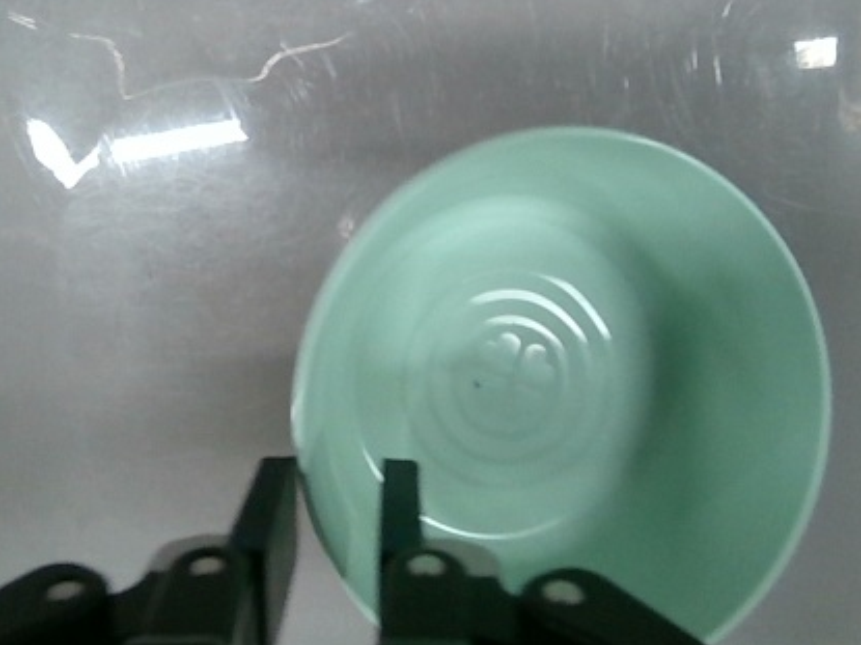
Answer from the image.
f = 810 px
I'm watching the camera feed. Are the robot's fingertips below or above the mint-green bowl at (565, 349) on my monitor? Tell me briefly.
In the picture, the robot's fingertips are below the mint-green bowl at (565, 349).

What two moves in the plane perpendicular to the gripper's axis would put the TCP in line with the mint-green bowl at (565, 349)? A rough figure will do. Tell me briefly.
Go 6 cm right and 3 cm up.

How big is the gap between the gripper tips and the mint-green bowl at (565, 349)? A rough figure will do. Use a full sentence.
Right now, the mint-green bowl is 8 cm from the gripper tips.

